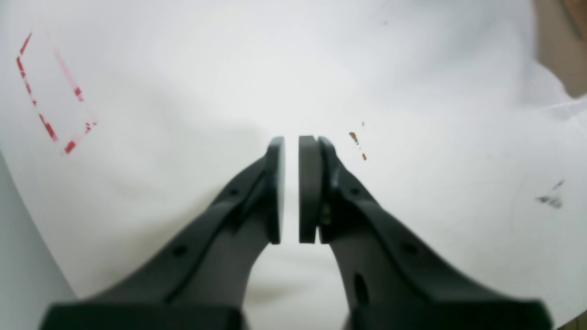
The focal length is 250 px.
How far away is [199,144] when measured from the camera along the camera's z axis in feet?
0.781

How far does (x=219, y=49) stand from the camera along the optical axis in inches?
8.12

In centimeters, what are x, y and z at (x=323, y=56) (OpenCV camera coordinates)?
(1.8, -7.9, 17.6)

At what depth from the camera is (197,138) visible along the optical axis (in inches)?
9.33

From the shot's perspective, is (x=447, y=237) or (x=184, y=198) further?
(x=184, y=198)

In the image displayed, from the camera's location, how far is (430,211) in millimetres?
171

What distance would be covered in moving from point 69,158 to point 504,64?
430mm

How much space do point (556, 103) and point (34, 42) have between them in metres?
0.504

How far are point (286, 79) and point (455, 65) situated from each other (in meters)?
0.111

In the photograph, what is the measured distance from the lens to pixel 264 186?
9.2 centimetres

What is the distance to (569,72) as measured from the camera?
0.129 metres

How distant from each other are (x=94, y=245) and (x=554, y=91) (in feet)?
1.490

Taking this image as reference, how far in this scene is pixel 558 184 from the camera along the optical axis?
0.469 feet

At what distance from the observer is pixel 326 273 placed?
215mm

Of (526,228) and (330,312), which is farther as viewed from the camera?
(330,312)

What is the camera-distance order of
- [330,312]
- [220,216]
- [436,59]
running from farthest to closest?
[330,312] > [436,59] > [220,216]

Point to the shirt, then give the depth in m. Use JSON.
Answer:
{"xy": [559, 46], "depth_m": 0.128}

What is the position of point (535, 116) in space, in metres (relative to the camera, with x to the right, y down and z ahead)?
(0.135, -0.029, 0.140)
